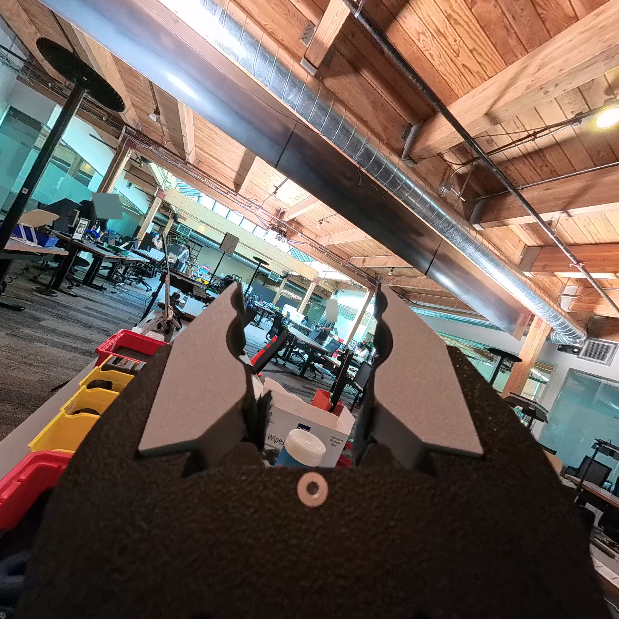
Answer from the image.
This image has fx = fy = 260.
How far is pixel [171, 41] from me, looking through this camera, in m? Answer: About 2.037 m.
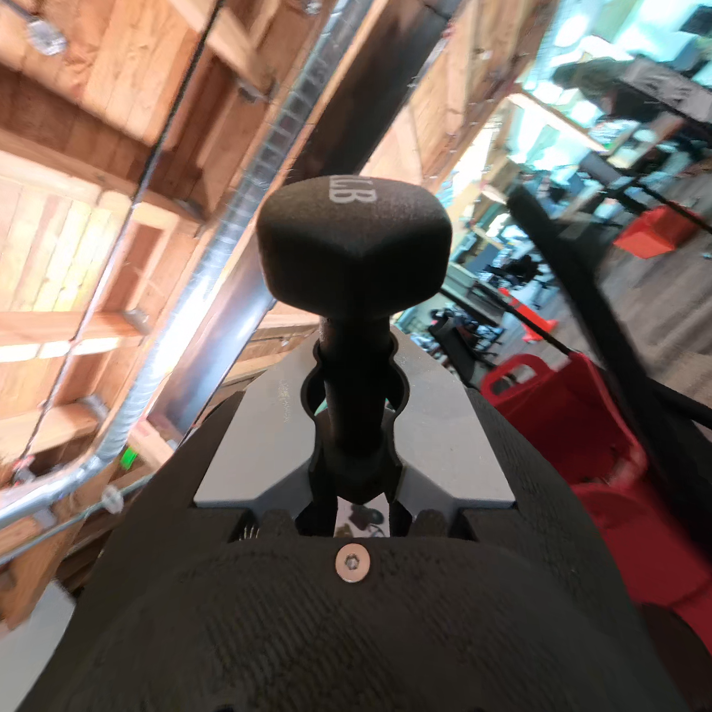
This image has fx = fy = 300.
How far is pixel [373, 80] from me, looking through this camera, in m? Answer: About 2.374 m.
